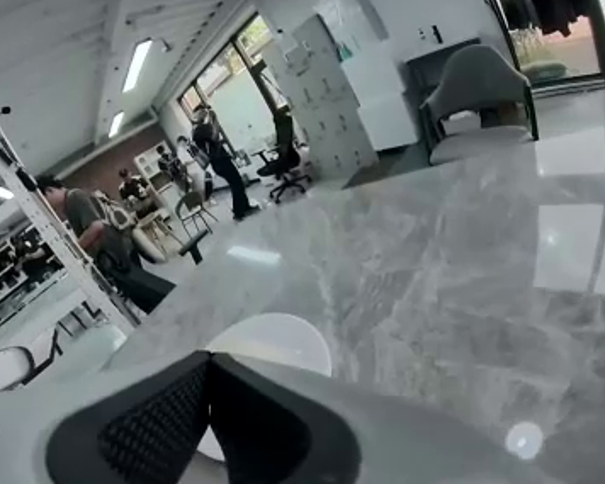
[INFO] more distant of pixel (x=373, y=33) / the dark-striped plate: can't see any dark-striped plate
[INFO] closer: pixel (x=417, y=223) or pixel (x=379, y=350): pixel (x=379, y=350)
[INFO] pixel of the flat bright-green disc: not in frame
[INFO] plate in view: true
